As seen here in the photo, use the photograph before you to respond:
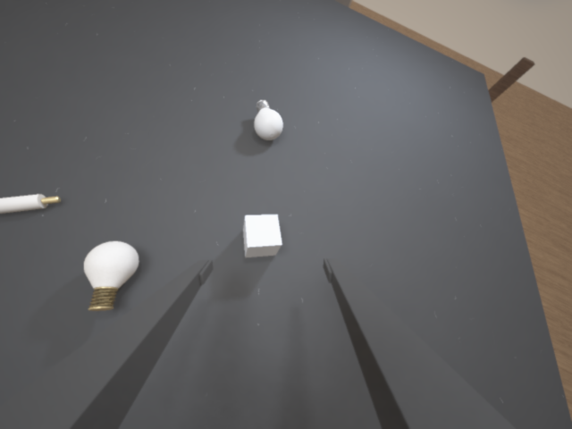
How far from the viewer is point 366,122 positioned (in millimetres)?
358

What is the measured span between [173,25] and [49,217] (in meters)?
0.372

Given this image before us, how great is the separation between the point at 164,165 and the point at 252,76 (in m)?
0.220

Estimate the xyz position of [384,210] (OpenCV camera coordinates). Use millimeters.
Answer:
(126, -5, 273)

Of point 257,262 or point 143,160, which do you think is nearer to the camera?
point 257,262

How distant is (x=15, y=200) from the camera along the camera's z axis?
0.170 metres

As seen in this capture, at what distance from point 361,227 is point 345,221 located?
21 mm

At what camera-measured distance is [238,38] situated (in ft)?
1.283

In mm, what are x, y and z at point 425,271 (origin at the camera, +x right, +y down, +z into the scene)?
(159, 65, 243)

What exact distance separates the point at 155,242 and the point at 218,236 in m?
0.053

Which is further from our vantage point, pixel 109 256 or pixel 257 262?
pixel 257 262

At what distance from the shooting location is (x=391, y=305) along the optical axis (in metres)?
0.214

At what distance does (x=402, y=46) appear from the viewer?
56.8 centimetres

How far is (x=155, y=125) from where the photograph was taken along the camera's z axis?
253 mm

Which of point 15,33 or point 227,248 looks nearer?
point 227,248

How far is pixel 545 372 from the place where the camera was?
0.218 meters

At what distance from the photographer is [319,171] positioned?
0.279m

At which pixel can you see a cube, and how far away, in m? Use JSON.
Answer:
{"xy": [261, 235], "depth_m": 0.185}

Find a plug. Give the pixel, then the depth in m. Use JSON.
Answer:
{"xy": [26, 203], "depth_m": 0.172}

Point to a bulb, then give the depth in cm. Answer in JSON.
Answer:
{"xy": [109, 272], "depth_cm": 14.8}
